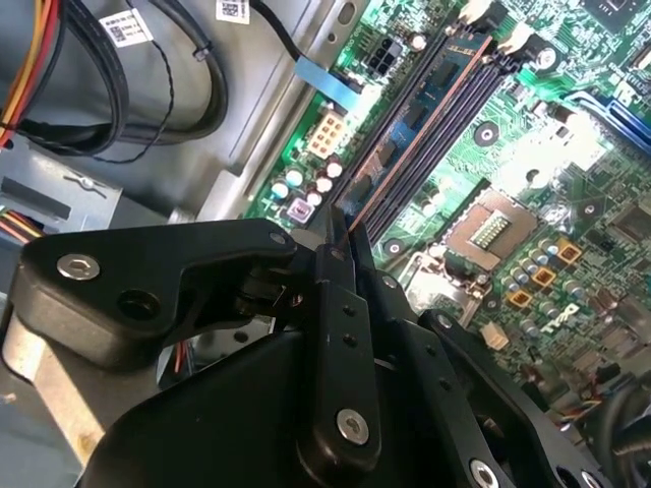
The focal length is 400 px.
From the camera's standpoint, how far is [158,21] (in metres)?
0.178

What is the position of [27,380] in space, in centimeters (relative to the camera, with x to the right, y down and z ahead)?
(-5.3, 2.4, 7.1)

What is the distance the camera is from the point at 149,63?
0.618ft

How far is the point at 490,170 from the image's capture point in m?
0.202

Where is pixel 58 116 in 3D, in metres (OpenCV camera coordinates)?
(-0.131, -0.063, 0.196)

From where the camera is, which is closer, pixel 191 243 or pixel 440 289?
pixel 191 243

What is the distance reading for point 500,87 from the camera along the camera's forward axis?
0.599ft

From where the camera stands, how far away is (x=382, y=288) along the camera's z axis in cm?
12.1

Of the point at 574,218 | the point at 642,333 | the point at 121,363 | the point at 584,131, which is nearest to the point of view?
the point at 121,363

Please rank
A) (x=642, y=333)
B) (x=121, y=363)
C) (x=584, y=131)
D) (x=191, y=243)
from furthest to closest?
1. (x=642, y=333)
2. (x=584, y=131)
3. (x=191, y=243)
4. (x=121, y=363)

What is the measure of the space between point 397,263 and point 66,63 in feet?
0.629

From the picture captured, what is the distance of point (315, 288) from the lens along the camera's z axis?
10.3cm

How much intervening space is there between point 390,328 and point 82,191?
13.6 cm

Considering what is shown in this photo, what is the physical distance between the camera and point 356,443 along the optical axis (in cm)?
6.0

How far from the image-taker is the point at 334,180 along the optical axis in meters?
0.196

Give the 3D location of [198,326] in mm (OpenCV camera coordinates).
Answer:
(-30, 20, 96)

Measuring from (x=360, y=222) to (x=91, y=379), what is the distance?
0.363ft

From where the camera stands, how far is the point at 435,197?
0.666 ft

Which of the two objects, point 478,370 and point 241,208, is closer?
point 478,370

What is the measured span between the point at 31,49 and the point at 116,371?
12.8 cm

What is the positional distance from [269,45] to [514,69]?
0.109m

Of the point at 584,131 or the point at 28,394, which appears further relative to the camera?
the point at 584,131
